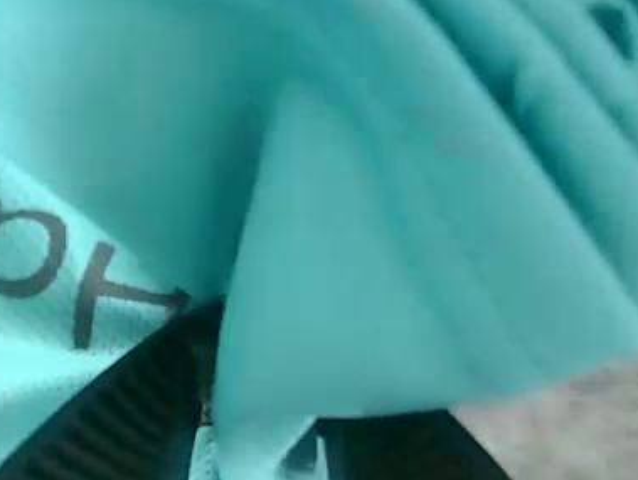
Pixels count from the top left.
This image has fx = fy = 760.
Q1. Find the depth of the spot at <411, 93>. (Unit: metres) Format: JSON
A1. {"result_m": 0.099}

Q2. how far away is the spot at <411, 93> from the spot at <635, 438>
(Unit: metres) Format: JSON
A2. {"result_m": 0.092}

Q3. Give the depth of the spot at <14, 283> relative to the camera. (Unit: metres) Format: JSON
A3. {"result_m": 0.133}

